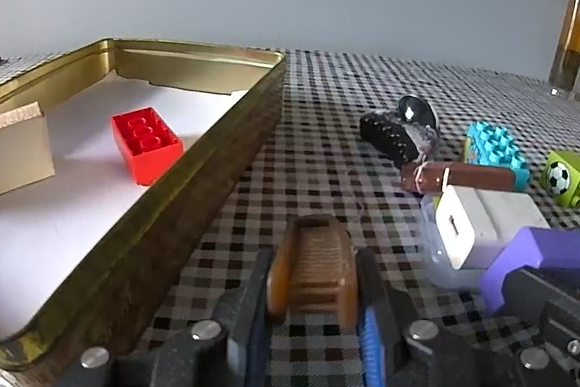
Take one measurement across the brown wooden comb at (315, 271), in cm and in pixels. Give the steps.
Actual size ≈ 2.4 cm
Endpoints: (270, 268), (357, 274)
Apparent size = sqrt((357 - 270)^2 + (274 - 268)^2) = 87 px
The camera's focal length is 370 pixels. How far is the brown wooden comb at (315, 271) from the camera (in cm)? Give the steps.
Depth = focal length * actual size / apparent size = 370 * 2.4 / 87 = 10.2 cm
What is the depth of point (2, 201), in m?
0.16
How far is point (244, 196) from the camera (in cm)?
21.0
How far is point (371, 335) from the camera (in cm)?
8.0
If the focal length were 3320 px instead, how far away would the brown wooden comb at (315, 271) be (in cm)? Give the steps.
Depth = focal length * actual size / apparent size = 3320 * 2.4 / 87 = 91.6 cm
